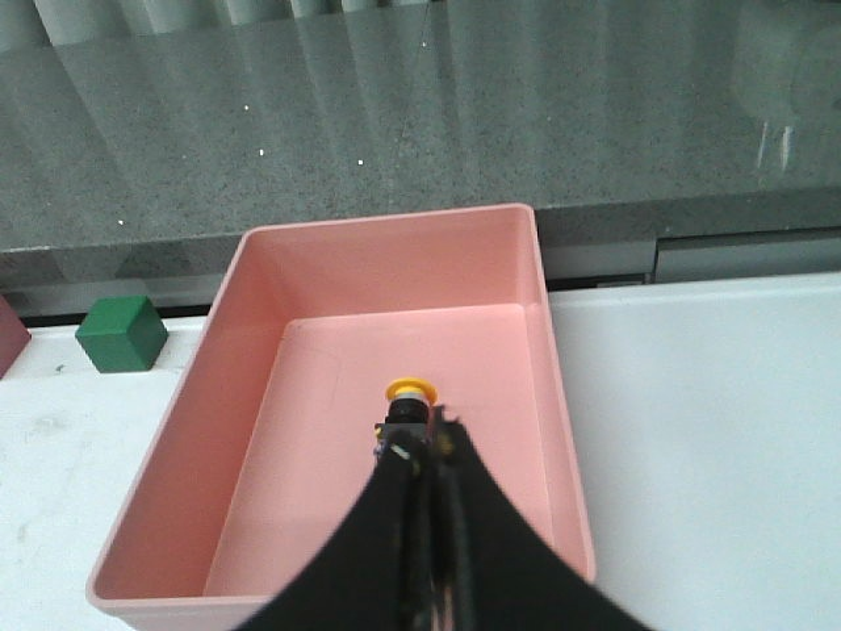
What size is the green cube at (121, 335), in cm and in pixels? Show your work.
Real size ~ 6.5 cm
Edges: (119, 298), (123, 371)
Size in the image = sqrt((123 - 119)**2 + (371 - 298)**2) = 73 px
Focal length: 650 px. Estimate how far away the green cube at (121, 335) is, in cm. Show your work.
Distance = focal length * real size / size in the image = 650 * 6.5 / 73 = 57.9 cm
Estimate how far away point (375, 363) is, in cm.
54.0
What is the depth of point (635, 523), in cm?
40.8
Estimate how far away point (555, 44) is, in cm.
81.1
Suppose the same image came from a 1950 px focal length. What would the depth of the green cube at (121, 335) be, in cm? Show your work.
Distance = focal length * real size / size in the image = 1950 * 6.5 / 73 = 173.6 cm
